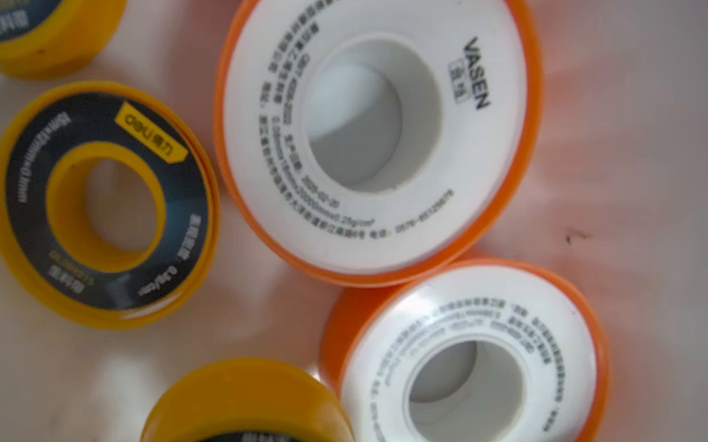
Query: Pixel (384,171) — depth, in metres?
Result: Pixel (384,171) appears at a camera distance of 0.103 metres.
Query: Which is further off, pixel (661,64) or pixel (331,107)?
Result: Of pixel (661,64) and pixel (331,107), the one with the larger depth is pixel (661,64).
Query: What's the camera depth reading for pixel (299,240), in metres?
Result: The camera's distance to pixel (299,240) comes out to 0.086 metres.
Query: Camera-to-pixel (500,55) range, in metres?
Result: Pixel (500,55) is at a depth of 0.091 metres.
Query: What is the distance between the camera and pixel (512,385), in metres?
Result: Along the camera's viewing axis, pixel (512,385) is 0.113 metres out.
